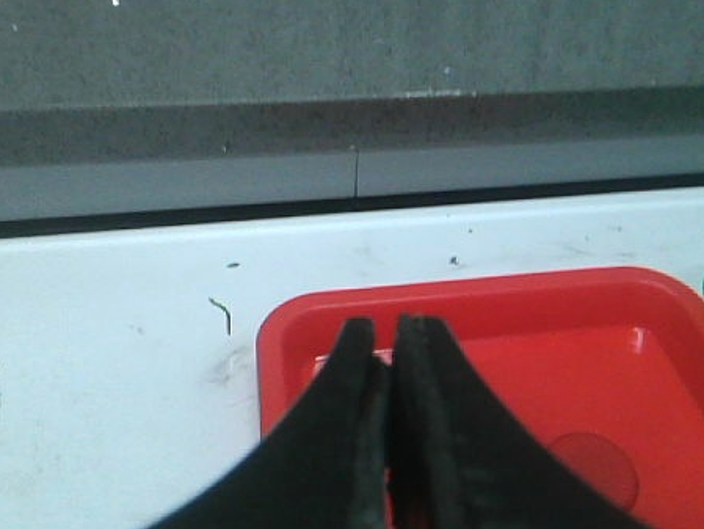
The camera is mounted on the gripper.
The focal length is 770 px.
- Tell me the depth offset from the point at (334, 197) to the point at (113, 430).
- Around -14.2 cm.
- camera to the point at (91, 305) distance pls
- Around 48.3 cm.
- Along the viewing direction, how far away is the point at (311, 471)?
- Around 7.8 cm.
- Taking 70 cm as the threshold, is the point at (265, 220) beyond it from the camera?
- No.
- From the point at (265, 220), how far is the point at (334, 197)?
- Around 5.2 cm.
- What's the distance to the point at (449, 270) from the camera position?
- Around 51.2 cm.
